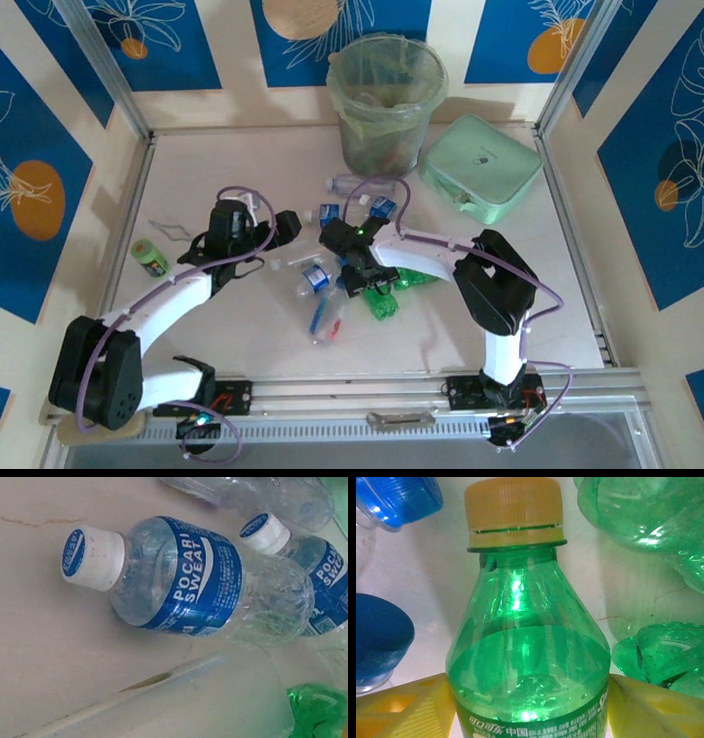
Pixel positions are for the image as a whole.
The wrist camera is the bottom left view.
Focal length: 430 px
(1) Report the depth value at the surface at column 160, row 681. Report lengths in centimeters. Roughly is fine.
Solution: 21cm
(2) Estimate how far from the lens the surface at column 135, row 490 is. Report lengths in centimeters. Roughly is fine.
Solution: 29cm
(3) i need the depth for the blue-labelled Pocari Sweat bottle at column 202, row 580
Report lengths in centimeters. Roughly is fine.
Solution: 22cm
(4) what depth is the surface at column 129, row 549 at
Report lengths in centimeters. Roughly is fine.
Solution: 21cm
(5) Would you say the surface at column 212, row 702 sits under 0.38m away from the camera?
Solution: yes
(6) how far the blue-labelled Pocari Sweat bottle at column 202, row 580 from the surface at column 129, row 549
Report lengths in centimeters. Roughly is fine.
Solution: 4cm
